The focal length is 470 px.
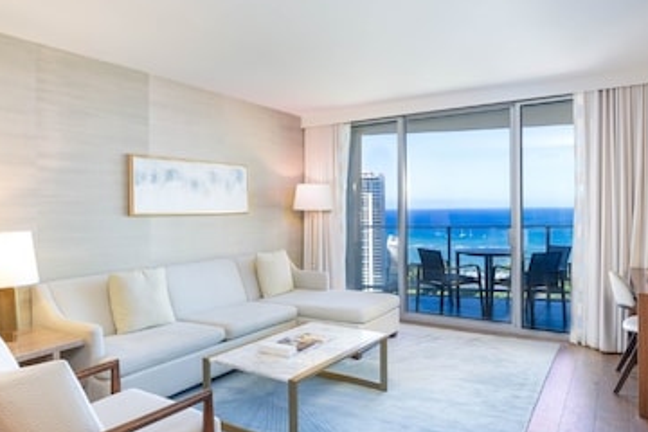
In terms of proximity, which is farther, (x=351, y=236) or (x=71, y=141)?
(x=351, y=236)

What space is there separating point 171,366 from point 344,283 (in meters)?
2.89

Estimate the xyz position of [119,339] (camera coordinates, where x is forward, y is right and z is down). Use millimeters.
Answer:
(3282, -1418, 854)

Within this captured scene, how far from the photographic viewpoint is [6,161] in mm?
3164

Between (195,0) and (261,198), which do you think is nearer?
(195,0)

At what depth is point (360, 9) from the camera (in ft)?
9.23

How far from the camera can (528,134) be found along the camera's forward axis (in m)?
4.71

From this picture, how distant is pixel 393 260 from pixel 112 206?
10.4ft

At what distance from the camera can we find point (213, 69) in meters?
4.00

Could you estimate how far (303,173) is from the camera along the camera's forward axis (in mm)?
6048

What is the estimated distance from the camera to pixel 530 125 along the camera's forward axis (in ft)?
15.5

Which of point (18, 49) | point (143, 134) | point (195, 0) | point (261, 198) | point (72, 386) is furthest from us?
point (261, 198)

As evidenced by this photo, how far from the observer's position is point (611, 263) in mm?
4222

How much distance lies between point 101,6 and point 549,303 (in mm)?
4989

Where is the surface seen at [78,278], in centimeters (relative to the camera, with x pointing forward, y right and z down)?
(352, -183, 46)

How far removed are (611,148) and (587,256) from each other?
1.00 meters

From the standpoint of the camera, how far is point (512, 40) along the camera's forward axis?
332cm

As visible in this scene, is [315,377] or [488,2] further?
[315,377]

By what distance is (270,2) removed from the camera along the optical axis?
271cm

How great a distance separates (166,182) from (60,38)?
1.42 m

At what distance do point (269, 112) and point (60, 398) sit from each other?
4400 mm

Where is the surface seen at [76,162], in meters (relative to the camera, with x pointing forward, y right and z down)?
(3.59, -1.88, -0.41)

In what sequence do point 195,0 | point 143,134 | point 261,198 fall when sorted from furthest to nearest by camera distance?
point 261,198 > point 143,134 > point 195,0
